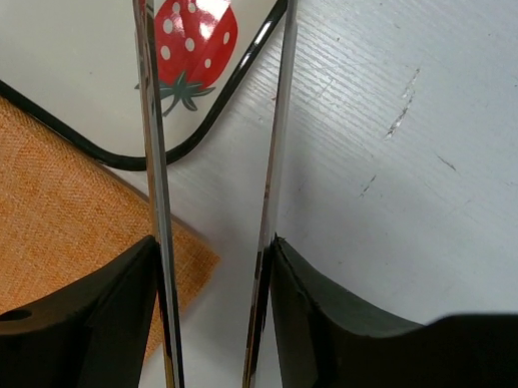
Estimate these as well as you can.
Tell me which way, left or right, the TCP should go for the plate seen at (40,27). Left
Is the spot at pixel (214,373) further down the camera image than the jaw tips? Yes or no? Yes
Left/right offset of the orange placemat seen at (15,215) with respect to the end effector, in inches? Left by 4.4 in
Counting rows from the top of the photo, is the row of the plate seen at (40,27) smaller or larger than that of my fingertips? Smaller
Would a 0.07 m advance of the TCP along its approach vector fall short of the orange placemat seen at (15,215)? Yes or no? No
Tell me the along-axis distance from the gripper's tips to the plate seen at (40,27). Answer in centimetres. About 11.0 cm
